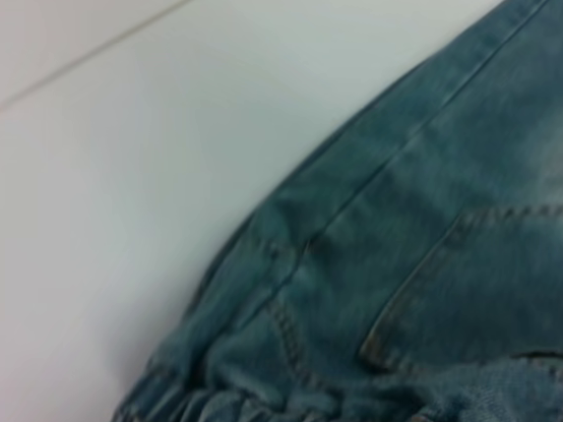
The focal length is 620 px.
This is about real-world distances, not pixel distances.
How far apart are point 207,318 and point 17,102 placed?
17.2 centimetres

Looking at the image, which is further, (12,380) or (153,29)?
(153,29)

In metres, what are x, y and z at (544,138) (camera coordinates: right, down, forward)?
(0.155, -0.043, 0.376)

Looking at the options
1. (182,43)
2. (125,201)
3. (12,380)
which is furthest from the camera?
(182,43)

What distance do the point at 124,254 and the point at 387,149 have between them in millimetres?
158

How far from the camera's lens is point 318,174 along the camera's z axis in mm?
343

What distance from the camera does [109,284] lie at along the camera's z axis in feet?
1.000

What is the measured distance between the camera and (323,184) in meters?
0.339

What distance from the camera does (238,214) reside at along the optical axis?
13.10 inches

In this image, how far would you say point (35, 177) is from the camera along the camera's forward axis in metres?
0.329

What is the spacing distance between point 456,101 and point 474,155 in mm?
40

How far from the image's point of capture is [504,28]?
42.4 centimetres

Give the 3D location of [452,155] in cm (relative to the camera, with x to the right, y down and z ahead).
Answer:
(9.8, -3.2, 36.2)

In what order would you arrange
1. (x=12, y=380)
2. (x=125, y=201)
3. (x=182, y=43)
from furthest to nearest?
(x=182, y=43) → (x=125, y=201) → (x=12, y=380)

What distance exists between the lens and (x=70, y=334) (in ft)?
0.952

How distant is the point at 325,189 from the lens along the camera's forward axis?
0.337 meters

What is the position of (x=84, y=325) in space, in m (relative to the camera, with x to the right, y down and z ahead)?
(-0.094, 0.055, 0.293)

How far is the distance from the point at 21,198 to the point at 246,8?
0.626 feet

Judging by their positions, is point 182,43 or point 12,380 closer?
point 12,380

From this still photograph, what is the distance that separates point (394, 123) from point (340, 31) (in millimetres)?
82

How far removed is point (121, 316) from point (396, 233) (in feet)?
0.484

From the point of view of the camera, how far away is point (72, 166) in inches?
13.19

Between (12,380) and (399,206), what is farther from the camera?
(399,206)
